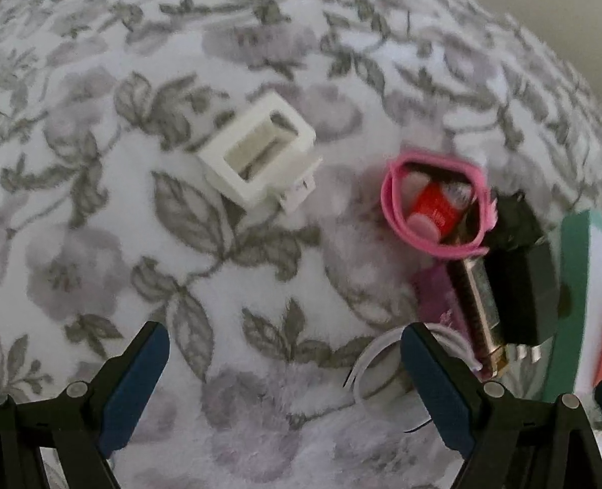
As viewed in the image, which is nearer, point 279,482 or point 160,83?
point 279,482

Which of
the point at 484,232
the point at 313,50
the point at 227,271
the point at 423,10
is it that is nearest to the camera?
the point at 484,232

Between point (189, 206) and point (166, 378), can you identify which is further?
point (189, 206)

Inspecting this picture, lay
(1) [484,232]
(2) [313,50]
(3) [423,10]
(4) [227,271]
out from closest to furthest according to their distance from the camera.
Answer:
(1) [484,232]
(4) [227,271]
(2) [313,50]
(3) [423,10]

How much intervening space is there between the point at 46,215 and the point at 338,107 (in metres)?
0.19

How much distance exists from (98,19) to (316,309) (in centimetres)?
30.7

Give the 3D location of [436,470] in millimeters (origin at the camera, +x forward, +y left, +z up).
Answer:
(133, -82, -132)

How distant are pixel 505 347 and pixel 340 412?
0.312 ft

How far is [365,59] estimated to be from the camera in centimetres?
18.8

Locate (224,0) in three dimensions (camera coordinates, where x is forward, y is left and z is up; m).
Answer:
(0.194, 0.061, 0.205)

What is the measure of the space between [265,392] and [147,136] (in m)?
0.15

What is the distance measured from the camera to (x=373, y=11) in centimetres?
20.5

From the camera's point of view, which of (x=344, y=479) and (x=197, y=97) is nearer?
(x=344, y=479)

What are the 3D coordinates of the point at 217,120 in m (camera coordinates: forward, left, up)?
(0.164, 0.047, 0.071)

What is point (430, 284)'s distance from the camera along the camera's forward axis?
0.15m

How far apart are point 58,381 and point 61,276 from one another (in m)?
0.06

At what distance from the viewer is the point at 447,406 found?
7.4 centimetres

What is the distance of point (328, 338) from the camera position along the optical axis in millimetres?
145

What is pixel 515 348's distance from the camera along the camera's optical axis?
15.5cm

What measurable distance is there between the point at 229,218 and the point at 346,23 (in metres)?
0.18

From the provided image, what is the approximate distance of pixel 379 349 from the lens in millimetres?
147

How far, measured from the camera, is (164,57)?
0.17 meters

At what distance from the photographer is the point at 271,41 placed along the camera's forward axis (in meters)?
0.18
